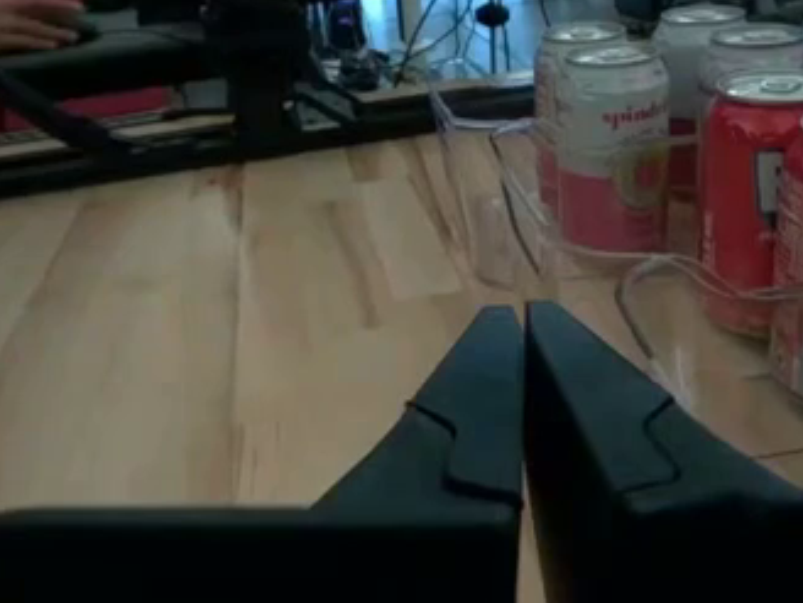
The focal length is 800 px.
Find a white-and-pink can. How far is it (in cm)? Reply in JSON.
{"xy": [615, 89], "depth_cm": 44.0}
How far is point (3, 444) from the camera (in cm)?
38.7
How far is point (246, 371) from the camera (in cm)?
42.4
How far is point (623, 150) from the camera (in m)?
0.45
